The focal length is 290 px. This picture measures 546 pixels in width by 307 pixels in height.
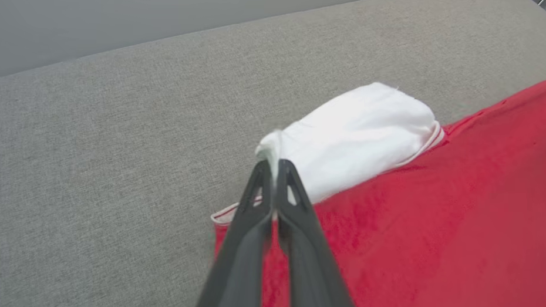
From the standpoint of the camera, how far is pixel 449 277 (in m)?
0.228

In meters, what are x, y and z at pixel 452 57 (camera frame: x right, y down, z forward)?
(0.223, -0.120, 0.357)

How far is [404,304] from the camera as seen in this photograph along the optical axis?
21.2cm

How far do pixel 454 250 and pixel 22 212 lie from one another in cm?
33.7

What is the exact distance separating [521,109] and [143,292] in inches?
15.78

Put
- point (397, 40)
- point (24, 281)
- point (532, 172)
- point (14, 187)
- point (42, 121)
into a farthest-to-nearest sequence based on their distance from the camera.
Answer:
point (397, 40) > point (532, 172) > point (42, 121) > point (14, 187) > point (24, 281)

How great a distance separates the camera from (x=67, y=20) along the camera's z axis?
444 mm

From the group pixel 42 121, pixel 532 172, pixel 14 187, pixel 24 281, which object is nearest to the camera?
pixel 24 281

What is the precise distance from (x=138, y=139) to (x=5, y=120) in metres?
0.118

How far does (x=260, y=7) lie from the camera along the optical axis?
1.840 ft

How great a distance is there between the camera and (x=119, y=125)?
24.3 centimetres

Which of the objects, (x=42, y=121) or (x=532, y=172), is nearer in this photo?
(x=42, y=121)

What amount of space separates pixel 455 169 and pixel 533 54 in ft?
0.933

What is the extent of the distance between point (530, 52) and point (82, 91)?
566 millimetres

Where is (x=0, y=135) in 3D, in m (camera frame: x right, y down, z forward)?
(-0.227, -0.015, 0.225)

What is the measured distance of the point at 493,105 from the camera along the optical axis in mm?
314

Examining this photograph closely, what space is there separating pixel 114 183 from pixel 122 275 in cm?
6.9

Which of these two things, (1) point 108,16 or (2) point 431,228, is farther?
(1) point 108,16

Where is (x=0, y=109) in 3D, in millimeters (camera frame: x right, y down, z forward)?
(-243, -39, 240)

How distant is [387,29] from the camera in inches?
14.52

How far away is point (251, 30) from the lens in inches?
13.47

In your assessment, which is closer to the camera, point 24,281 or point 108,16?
point 24,281

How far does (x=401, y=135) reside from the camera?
6.10 inches
